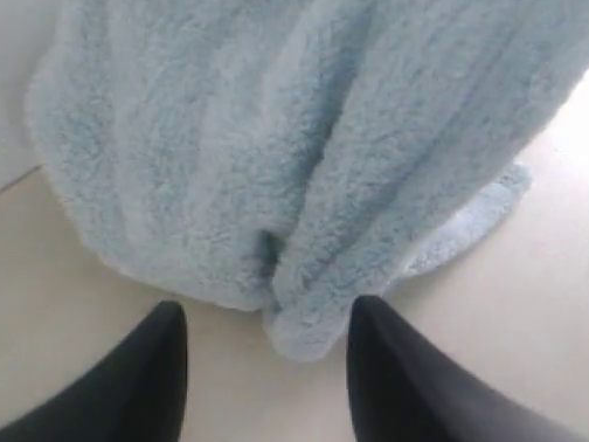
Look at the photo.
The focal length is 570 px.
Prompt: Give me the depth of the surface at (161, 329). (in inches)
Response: Roughly 3.9 inches from the viewpoint.

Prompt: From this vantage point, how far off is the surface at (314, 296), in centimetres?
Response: Maybe 15.5 centimetres.

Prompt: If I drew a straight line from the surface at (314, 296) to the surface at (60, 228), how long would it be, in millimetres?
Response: My estimate is 121 millimetres.

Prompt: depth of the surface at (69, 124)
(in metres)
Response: Maybe 0.169 metres.

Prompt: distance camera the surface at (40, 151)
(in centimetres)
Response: 17.6 centimetres.

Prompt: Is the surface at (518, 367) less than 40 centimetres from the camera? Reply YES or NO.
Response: YES

